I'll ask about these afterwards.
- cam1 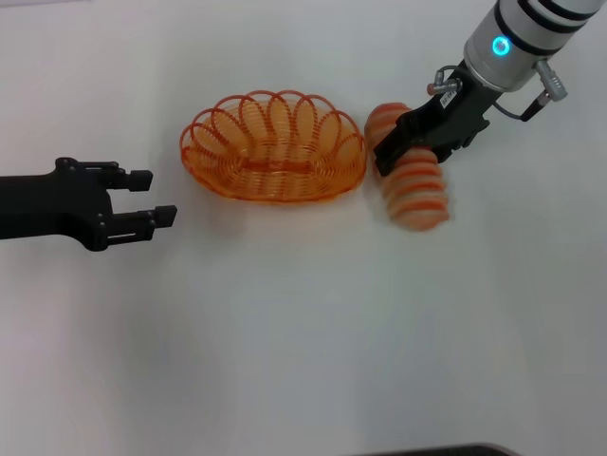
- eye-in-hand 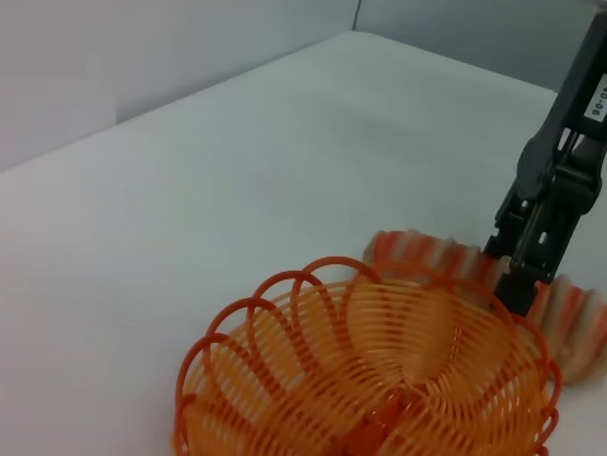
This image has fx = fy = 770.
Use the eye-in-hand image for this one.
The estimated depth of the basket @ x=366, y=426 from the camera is 0.310 meters.
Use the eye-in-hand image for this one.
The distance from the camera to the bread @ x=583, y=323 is 0.361 meters.
